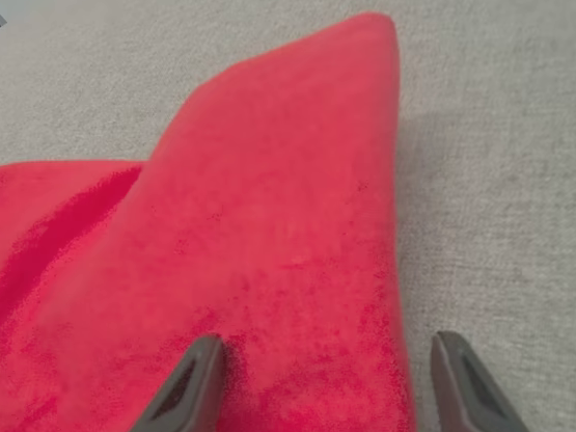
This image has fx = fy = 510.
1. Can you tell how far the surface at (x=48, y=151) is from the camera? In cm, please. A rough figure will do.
Depth: 25 centimetres.
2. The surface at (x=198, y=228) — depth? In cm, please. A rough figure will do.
13 centimetres or so.
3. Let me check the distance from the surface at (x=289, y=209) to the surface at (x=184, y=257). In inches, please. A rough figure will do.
Estimated: 1 inch.
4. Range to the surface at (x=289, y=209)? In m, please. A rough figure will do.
Around 0.12 metres.
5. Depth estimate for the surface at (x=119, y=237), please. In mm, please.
137 millimetres or so.
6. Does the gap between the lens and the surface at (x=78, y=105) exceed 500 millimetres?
no
